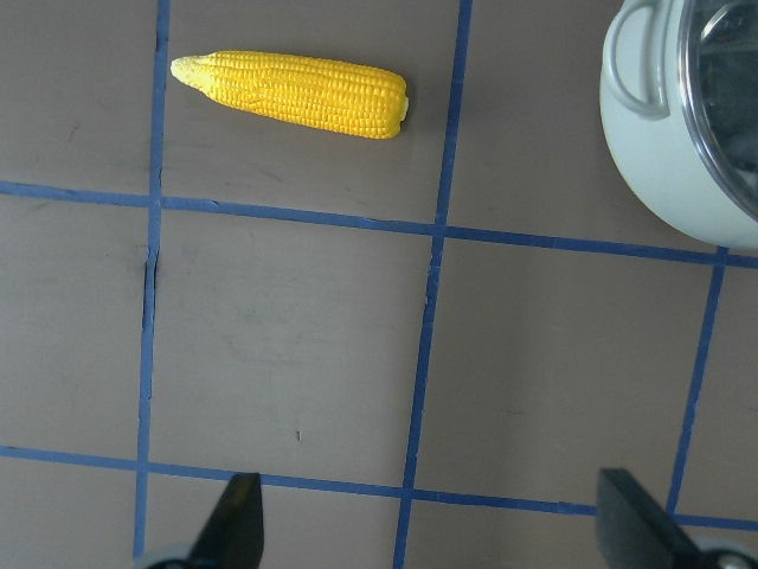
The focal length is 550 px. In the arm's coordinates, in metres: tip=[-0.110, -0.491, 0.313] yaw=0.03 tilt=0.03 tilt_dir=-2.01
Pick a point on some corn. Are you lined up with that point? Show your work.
Corn: at (320, 94)
Spot straight below the gripper: (401, 305)
Gap right in the image ≈ -0.060 m
Gap up in the image ≈ 0.167 m
Image right, in the arm's axes = (cos(yaw), sin(yaw)) = (cos(0.03), sin(0.03)) = (1.000, 0.030)
Image up, in the arm's axes = (-sin(yaw), cos(yaw)) = (-0.030, 1.000)
Move = gap right × image right + gap up × image up = -0.060 × (1.000, 0.030) + 0.167 × (-0.030, 1.000) = (-0.065, 0.165) m
Goal = tip + move = (-0.110, -0.491) + (-0.065, 0.165) = (-0.175, -0.326) m
Distance to move = √((-0.065)² + 0.165²) = 0.177 m
Lined up (within 0.02 m)? 0.177 ≥ 0.02, so no
